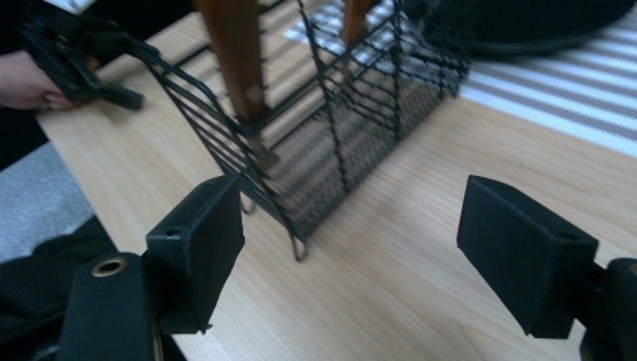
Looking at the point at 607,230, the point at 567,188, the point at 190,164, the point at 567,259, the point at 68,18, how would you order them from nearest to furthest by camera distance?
the point at 567,259, the point at 607,230, the point at 567,188, the point at 190,164, the point at 68,18

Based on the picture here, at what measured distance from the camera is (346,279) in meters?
0.218

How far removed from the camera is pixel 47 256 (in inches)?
11.94

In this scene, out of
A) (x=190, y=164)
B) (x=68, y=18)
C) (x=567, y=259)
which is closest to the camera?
(x=567, y=259)

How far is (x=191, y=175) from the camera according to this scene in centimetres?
31.1

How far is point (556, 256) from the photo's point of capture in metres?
0.065

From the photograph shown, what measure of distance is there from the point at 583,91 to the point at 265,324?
312 millimetres

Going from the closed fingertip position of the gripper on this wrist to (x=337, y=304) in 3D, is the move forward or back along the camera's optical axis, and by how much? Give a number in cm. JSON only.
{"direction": "forward", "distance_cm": 9.7}

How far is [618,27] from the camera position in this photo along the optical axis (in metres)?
0.308

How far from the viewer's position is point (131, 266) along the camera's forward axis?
0.062 meters

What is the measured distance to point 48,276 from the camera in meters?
0.282

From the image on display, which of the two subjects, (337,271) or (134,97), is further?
(134,97)

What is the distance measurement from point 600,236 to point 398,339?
0.140m

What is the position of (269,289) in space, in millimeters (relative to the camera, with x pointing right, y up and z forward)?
(-33, -75, 225)

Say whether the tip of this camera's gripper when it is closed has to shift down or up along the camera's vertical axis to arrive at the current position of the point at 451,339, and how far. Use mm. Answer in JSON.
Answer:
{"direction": "down", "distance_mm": 84}

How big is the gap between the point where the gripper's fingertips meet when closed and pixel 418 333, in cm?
12.4

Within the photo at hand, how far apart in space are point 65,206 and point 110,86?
1198mm

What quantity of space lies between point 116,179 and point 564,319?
36.7 centimetres

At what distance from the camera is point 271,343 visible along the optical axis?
0.203m

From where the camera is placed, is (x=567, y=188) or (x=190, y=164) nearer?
(x=567, y=188)

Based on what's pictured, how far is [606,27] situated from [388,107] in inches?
7.75

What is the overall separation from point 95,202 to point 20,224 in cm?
134.2

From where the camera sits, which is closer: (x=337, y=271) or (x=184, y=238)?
(x=184, y=238)

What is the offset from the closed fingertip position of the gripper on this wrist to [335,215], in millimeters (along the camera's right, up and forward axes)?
(5, -20, 136)

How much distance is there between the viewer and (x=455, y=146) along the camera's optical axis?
26.4 centimetres

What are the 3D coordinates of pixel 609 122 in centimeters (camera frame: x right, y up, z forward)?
(22.3, 4.4, 24.8)

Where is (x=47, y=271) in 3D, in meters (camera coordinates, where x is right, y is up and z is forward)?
(-0.239, -0.081, 0.286)
